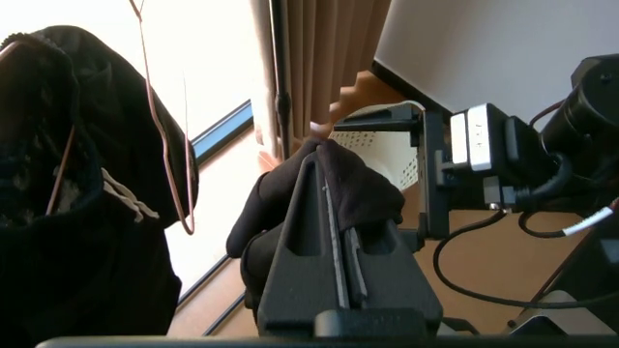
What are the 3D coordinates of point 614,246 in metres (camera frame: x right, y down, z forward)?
(0.463, 0.109, 0.469)

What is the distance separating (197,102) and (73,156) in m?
1.098

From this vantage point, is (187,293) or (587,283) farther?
(187,293)

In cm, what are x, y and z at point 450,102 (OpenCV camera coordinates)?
(74.0, -36.3, 161.2)

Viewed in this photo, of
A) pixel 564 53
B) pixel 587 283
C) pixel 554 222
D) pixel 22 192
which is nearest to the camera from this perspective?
pixel 22 192

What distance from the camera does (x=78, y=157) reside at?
1.345 feet

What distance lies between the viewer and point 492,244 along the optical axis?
1.392m

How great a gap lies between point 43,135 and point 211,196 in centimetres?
113.1

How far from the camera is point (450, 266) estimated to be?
134.6cm

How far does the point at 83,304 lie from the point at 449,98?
65.54 inches

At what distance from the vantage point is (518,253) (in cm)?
136.8

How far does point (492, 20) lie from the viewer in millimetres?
1224

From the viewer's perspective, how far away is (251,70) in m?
1.119

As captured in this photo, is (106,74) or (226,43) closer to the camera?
(106,74)

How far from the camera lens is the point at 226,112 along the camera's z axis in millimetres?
1613

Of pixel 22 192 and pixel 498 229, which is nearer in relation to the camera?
pixel 22 192

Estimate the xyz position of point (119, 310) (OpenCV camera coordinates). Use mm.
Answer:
(-269, 199, 454)

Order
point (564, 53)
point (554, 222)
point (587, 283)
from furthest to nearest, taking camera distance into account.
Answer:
point (554, 222) > point (564, 53) > point (587, 283)

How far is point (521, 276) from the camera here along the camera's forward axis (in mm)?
1317

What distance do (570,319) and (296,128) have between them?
48.97 inches

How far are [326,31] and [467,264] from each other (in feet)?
3.682

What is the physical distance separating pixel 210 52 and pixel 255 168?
0.562m

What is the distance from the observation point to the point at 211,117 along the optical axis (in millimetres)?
1561
